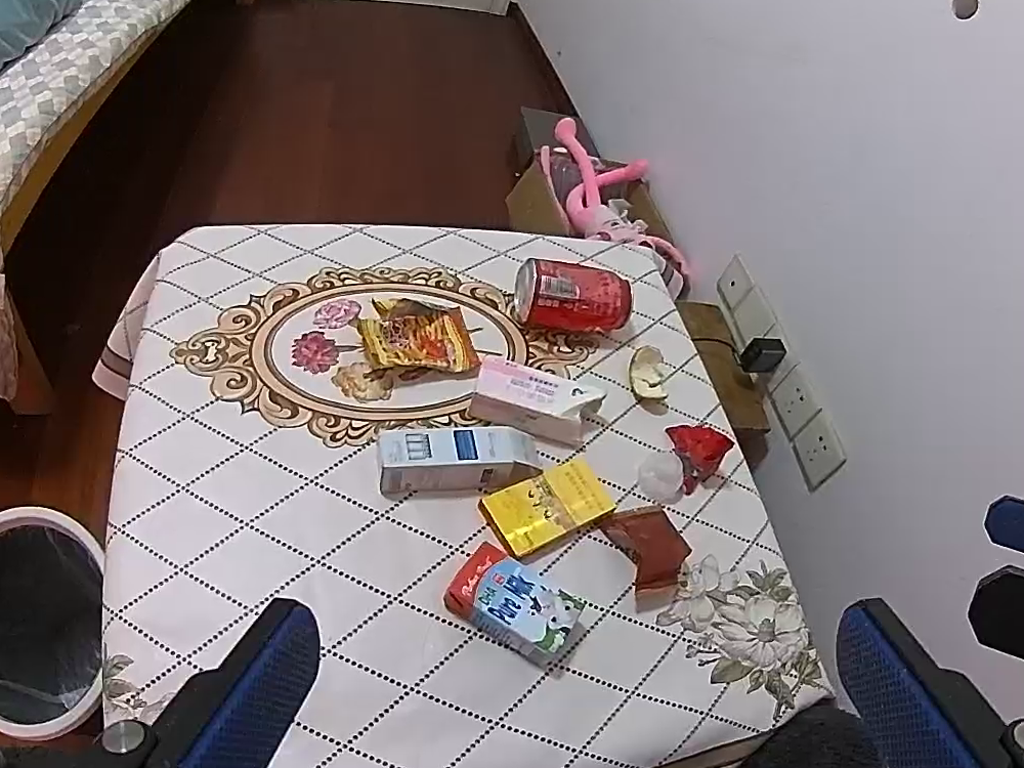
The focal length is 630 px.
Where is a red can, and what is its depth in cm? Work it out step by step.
Pixel: (556, 295)
Endpoints: (568, 331), (578, 264)
Apparent size = √((578 − 568)² + (331 − 264)²) = 68 px
Physical size ≈ 6.7 cm
Distance = focal length × physical size ÷ apparent size = 630 × 6.7 ÷ 68 = 62.1 cm
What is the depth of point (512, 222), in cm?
129.8
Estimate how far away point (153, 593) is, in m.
0.354
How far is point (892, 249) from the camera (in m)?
0.764
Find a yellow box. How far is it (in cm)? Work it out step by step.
Pixel: (532, 512)
Endpoints: (534, 479), (562, 537)
Apparent size = √((562 − 534)² + (537 − 479)²) = 64 px
Physical size ≈ 5.2 cm
Distance = focal length × physical size ÷ apparent size = 630 × 5.2 ÷ 64 = 51.2 cm
